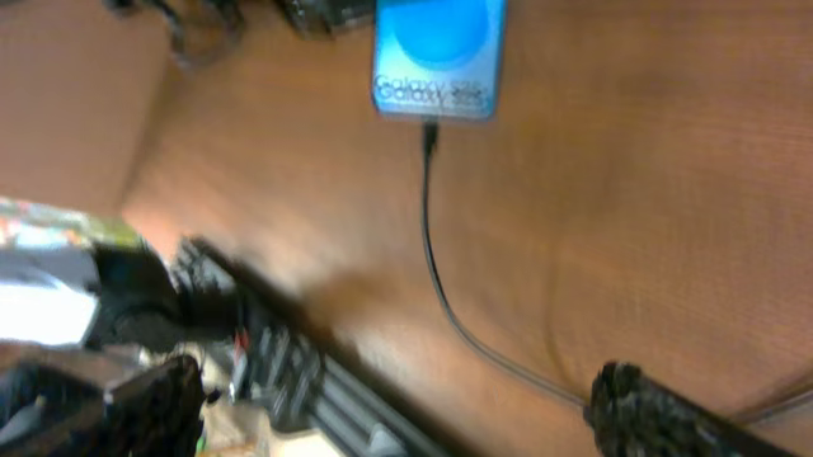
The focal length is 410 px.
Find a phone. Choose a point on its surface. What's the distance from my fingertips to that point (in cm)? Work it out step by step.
Where the fingertips would meet: at (402, 378), depth ~ 9.5 cm
Phone: at (438, 36), depth ~ 24.3 cm
Ahead = object depth - fingertip depth = 24.3 - 9.5 = 14.8 cm
Right of the fingertips ~ 2.1 cm
Down from the fingertips ~ -14.7 cm
Total distance = sqrt(ahead**2 + right**2 + down**2) = sqrt(14.8**2 + 2.1**2 + (-14.7)**2) = 21.0 cm
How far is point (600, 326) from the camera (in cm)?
25.0
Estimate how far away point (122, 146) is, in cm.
78.1
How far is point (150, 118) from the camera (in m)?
0.80
